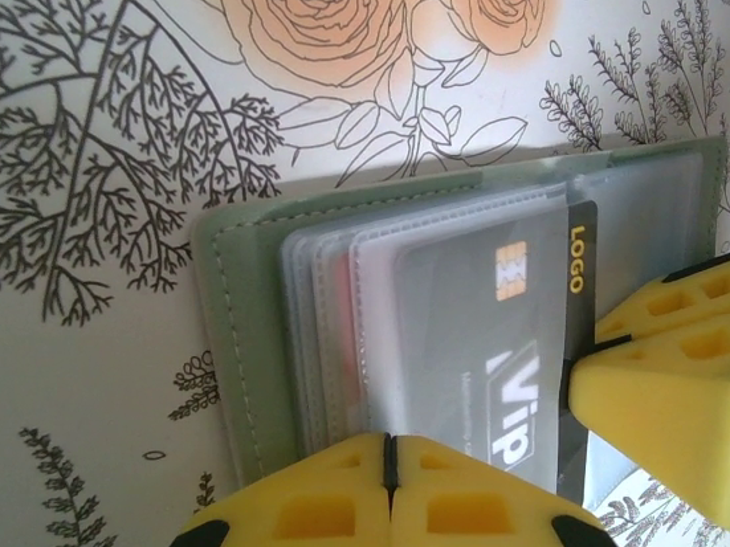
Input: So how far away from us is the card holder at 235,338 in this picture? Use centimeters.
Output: 8.5
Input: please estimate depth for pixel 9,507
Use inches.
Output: 2.9
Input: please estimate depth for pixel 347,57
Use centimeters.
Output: 8.8
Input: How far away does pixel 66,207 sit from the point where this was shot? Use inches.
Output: 2.7
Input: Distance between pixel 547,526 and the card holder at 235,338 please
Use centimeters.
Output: 5.3
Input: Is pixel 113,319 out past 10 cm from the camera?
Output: No.
